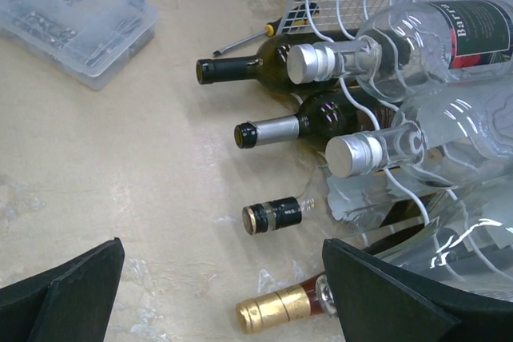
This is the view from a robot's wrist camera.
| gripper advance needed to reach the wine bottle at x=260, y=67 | 12.0 inches |
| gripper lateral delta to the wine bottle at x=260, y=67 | 1.8 inches to the right |
